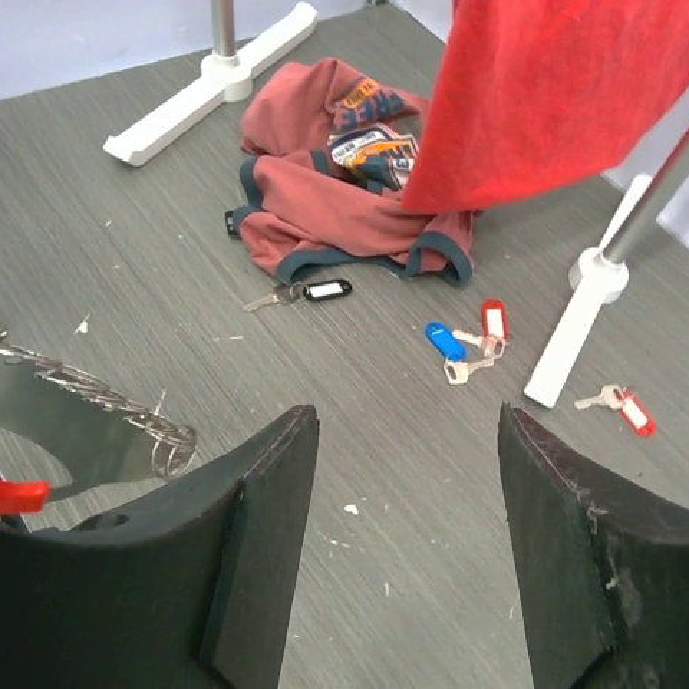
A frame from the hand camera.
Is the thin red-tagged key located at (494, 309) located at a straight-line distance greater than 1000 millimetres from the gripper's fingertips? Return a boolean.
false

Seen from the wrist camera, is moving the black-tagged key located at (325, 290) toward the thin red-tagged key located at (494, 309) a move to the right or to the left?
right

